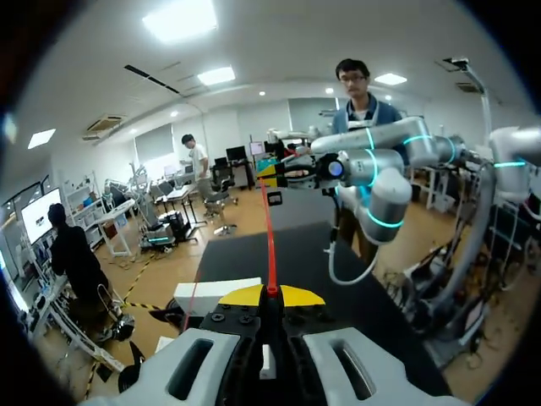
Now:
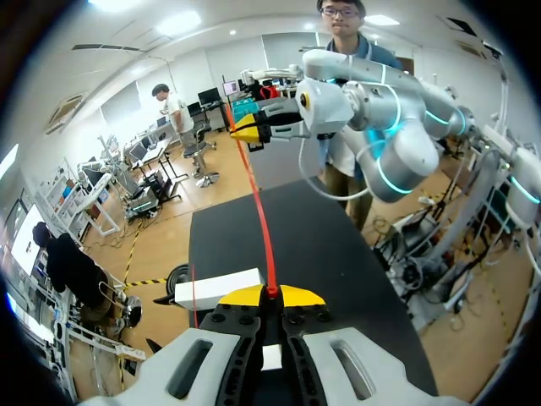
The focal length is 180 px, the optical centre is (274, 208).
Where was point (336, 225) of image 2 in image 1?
[343, 260]
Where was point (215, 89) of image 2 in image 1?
[243, 147]
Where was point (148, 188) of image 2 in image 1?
[167, 224]
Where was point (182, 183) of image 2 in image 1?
[200, 229]
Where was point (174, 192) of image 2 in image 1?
[191, 235]
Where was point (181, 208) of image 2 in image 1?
[195, 250]
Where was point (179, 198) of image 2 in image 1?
[195, 241]
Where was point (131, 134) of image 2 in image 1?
[159, 174]
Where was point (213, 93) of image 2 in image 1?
[240, 151]
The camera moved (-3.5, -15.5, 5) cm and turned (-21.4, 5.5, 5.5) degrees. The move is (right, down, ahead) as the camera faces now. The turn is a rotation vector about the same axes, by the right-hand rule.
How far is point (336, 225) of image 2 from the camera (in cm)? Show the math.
In image 1: (343, 260)
Lens distortion: small
With the camera's turn undone = (343, 260) rotated by (21.4, -5.5, -5.5) degrees = (323, 185)
Parallax in y = 185 - 225 = -40 px
Pixels from centre = 185 - 208 = -23 px
Depth = (focal length × move down - pixels from centre × move ahead) / parallax = (180 × (-15.5) - (-23) × 5) / (-40) = (-2790 - (-115)) / (-40) = -2675 / (-40) = 66.9 cm
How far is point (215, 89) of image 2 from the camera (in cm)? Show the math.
In image 1: (243, 147)
Lens distortion: too large to triangulate
Depth ≈ 350.6 cm
